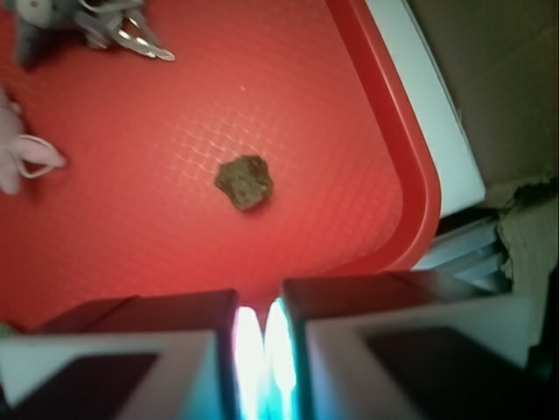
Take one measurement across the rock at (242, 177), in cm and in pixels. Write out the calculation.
Real size: about 2.8 cm
Edge pixels: (235, 159), (254, 207)
Size in pixels = sqrt((254 - 235)^2 + (207 - 159)^2) = 52 px
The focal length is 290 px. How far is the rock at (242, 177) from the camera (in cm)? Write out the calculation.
Distance from the camera = focal length * real size / size in pixels = 290 * 2.8 / 52 = 15.6 cm
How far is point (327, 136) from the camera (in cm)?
18.2
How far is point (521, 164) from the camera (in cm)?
15.7
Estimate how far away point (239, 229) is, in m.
0.182
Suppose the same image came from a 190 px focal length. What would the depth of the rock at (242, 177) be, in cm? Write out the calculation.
Distance from the camera = focal length * real size / size in pixels = 190 * 2.8 / 52 = 10.2 cm
